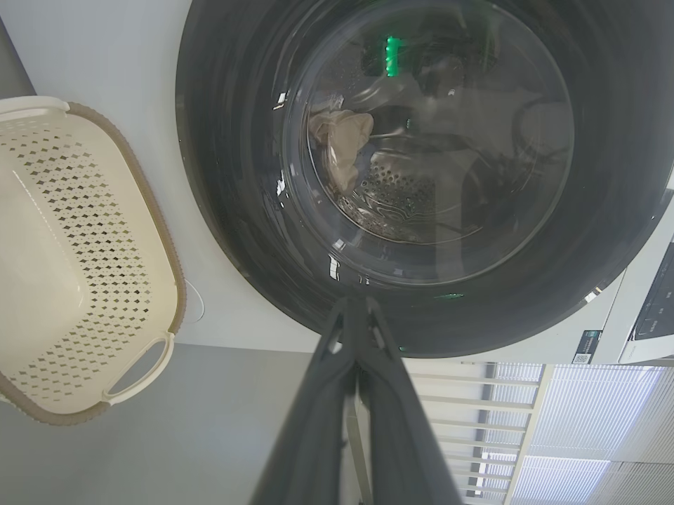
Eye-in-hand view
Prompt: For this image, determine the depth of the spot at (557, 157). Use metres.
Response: 0.295

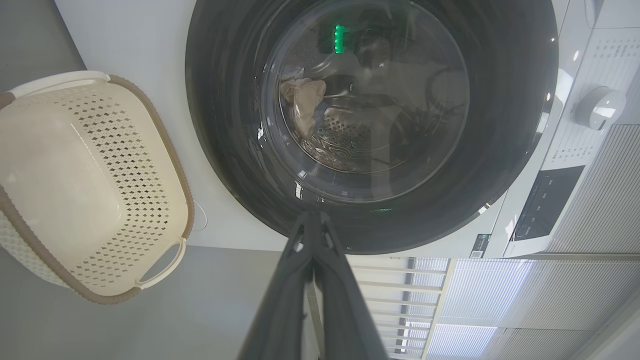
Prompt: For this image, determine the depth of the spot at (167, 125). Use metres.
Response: 0.407

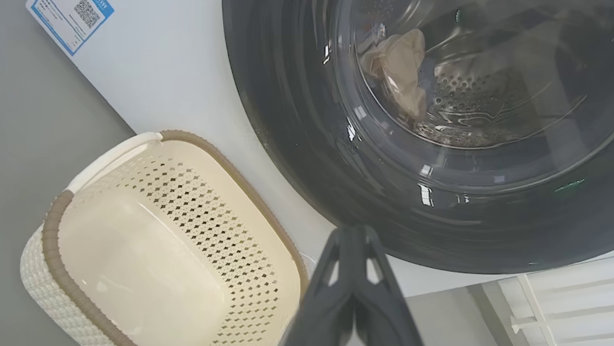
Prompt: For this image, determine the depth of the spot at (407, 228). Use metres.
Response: 0.393

